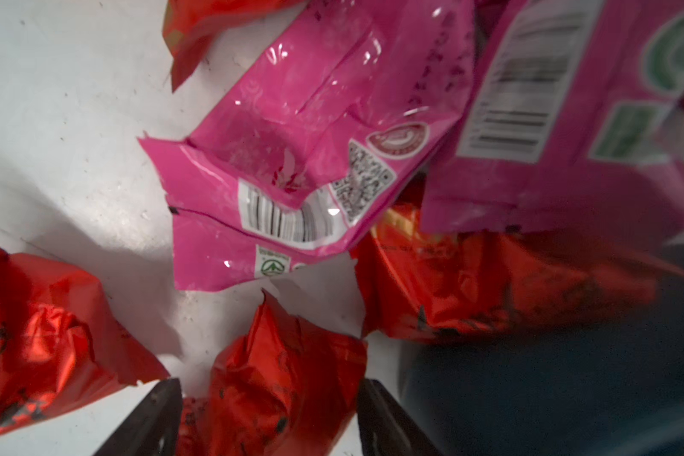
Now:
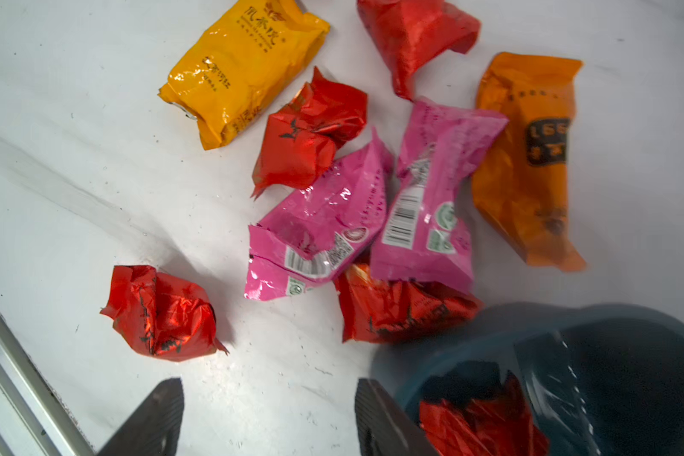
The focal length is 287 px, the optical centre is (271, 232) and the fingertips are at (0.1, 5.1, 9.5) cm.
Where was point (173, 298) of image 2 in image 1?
[32, 308]
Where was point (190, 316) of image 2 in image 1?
[59, 346]
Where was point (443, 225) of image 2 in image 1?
[663, 84]
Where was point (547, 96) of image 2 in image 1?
out of view
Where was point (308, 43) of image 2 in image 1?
out of view
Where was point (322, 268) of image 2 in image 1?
[326, 223]
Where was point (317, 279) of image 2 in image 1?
[315, 250]
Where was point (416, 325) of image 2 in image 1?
[523, 323]
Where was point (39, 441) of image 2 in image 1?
out of view
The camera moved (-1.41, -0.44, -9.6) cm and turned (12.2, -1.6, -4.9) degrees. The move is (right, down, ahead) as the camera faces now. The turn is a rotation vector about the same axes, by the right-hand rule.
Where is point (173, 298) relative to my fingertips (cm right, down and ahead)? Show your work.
Match in image 1: (32, 308)
Lens distortion: small
With the camera's turn undone = (32, 308) rotated by (-12.2, 1.6, 4.9) degrees = (20, 353)
Shift in x = 20 - 173 = -153 px
Pixels from centre = 20 - 271 = -251 px
Depth = (focal length · move right - pixels from centre · move ahead) / shift = (287 · (-1.41) - (-251) · (-9.6)) / (-153) = (-404.67 - 2409.6) / (-153) = -2814.27 / (-153) = 18.4 cm
Right of the camera ≈ -6.3 cm
Down from the camera ≈ 4.0 cm
From the fingertips = (right, down, depth) - fingertips = (-6.3, 4.0, 18.4) - (0.1, 5.1, 9.5) = (-6.4, -1.1, 8.9) cm
Is that point where the fingertips would close? no
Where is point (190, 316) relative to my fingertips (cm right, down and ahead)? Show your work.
Match in image 1: (59, 346)
Lens distortion: small
With the camera's turn undone = (59, 346) rotated by (-12.2, 1.6, 4.9) degrees = (37, 400)
Shift in x = 37 - 190 = -153 px
Pixels from centre = 37 - 271 = -234 px
Depth = (focal length · move right - pixels from centre · move ahead) / shift = (287 · (-1.41) - (-234) · (-9.6)) / (-153) = (-404.67 - 2246.4) / (-153) = -2651.07 / (-153) = 17.3 cm
Right of the camera ≈ -4.9 cm
Down from the camera ≈ 4.8 cm
From the fingertips = (right, down, depth) - fingertips = (-4.9, 4.8, 17.3) - (0.1, 5.1, 9.5) = (-5.0, -0.3, 7.8) cm
Is that point where the fingertips would close? no
